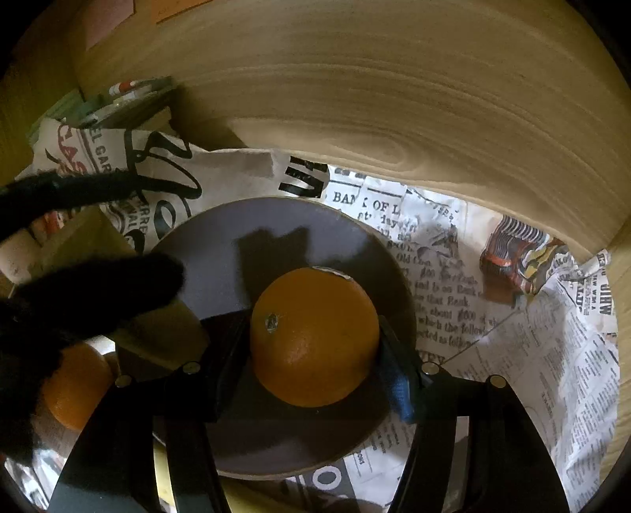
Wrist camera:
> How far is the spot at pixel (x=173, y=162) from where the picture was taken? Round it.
approx. 18 cm
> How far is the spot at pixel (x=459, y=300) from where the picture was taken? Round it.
approx. 16 cm
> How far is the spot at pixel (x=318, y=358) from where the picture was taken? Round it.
approx. 8 cm
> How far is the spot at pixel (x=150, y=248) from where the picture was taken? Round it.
approx. 20 cm
